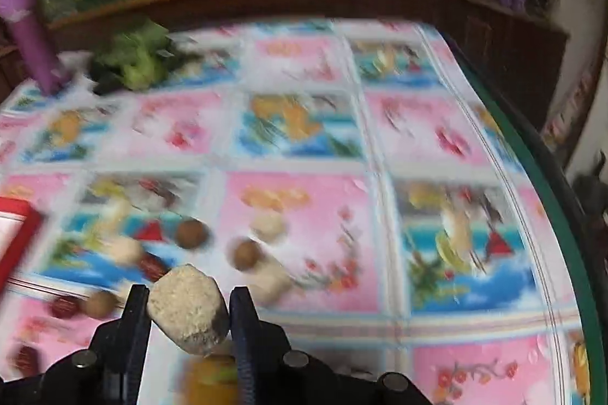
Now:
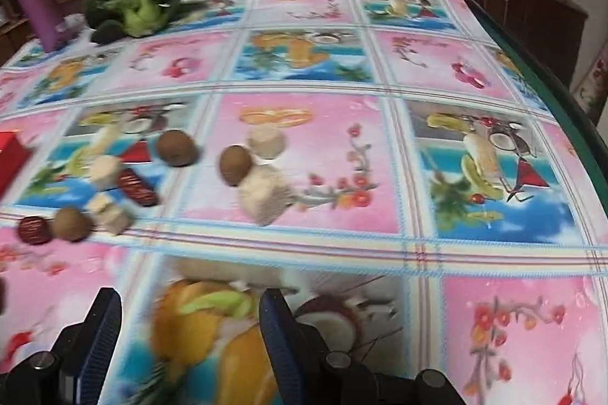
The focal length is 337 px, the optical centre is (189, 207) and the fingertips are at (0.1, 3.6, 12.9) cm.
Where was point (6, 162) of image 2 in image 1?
[23, 230]
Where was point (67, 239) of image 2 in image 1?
[99, 318]
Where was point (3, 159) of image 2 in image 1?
[20, 229]
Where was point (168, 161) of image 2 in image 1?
[181, 244]
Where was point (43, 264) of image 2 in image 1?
[76, 338]
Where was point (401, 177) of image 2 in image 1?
[385, 259]
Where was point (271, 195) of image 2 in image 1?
[275, 284]
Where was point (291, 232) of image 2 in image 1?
[290, 314]
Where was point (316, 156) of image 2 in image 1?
[312, 241]
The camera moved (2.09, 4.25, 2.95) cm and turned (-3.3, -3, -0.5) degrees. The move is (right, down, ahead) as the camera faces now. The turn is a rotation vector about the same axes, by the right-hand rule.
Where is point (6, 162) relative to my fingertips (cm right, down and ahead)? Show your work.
Same point in image 1: (23, 230)
Lens distortion: too large to triangulate
Depth ≈ 25.4 cm
Right of the camera ≈ -15.6 cm
Down from the camera ≈ -3.8 cm
From the fingertips = (right, down, depth) - fingertips = (-15.6, -3.8, 25.4) - (0.1, 3.6, 12.9) = (-15.7, -7.4, 12.5) cm
Would the fingertips close on that exact spot? no
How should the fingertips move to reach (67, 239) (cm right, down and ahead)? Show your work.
Same point in image 1: (99, 318)
Lens distortion: too large to triangulate
Depth ≈ 18.8 cm
Right of the camera ≈ -7.2 cm
Down from the camera ≈ 1.8 cm
From the fingertips = (right, down, depth) - fingertips = (-7.2, 1.8, 18.8) - (0.1, 3.6, 12.9) = (-7.3, -1.8, 5.9) cm
Would the fingertips close on that exact spot? no
